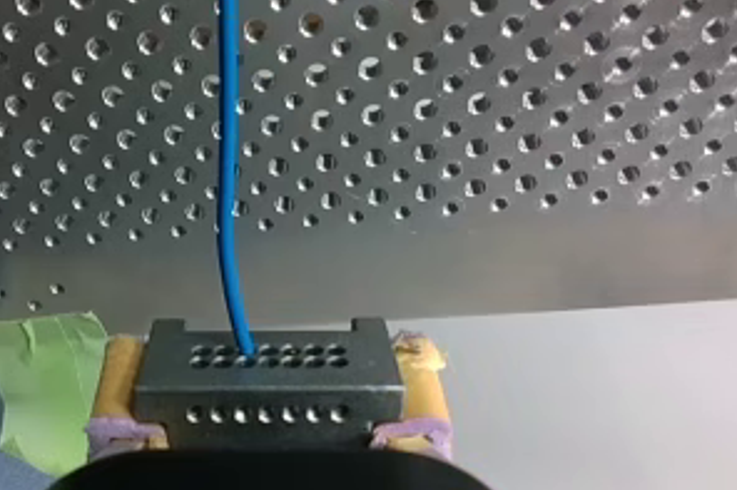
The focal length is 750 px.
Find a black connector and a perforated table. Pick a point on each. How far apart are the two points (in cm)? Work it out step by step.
Black connector: at (267, 376), depth ≈ 10.5 cm
Perforated table: at (541, 123), depth ≈ 29.0 cm
Difference in the image plane ≈ 12.7 cm
Depth difference = 29.0 − 10.5 = 18.5 cm
Distance = √(difference in the image plane² + depth difference²) = √(12.7² + 18.5²) = 22.4 cm
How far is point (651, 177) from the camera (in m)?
0.30
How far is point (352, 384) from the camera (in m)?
0.10
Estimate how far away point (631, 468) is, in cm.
45.6
